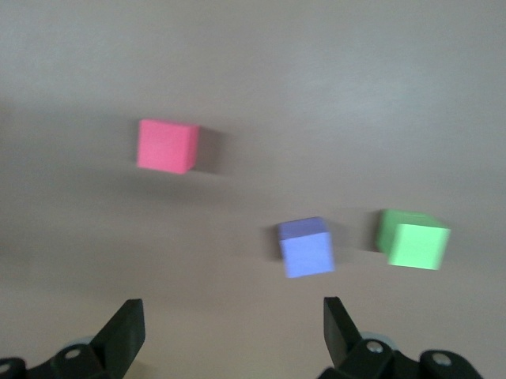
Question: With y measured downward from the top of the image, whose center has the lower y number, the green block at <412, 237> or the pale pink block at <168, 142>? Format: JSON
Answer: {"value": "the pale pink block"}

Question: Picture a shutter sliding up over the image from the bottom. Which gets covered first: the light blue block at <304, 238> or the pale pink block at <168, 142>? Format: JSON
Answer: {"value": "the light blue block"}

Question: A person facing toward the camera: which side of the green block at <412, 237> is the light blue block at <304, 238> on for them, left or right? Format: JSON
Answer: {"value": "right"}

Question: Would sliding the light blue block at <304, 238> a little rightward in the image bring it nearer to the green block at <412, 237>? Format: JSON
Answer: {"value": "yes"}

